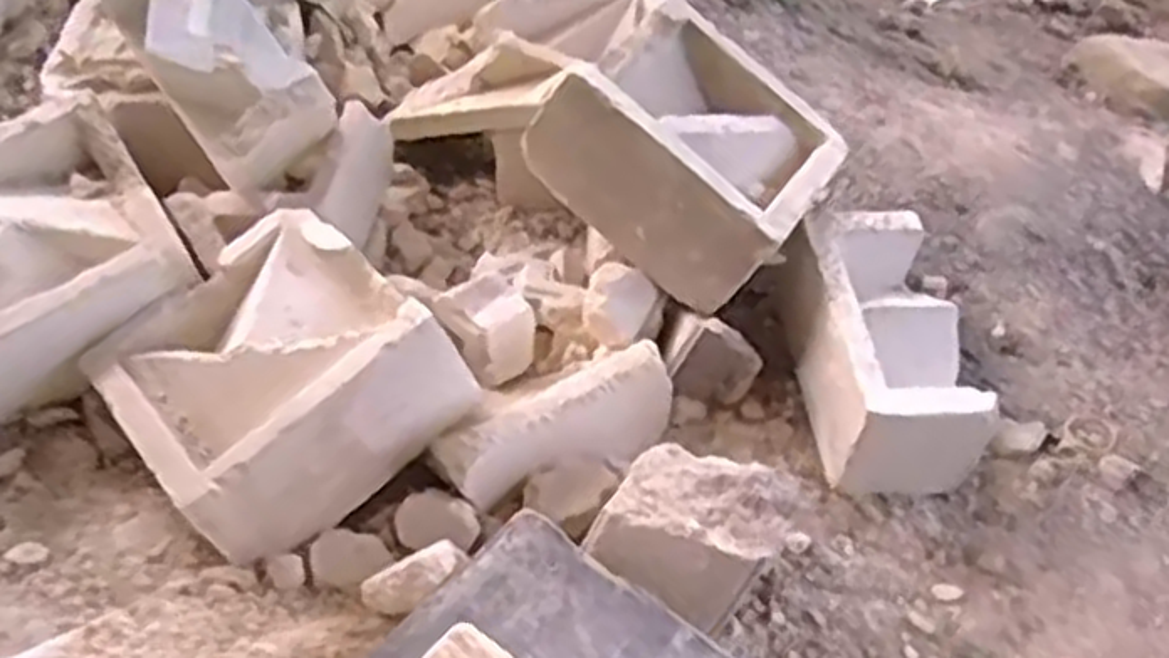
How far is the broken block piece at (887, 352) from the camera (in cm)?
86.6
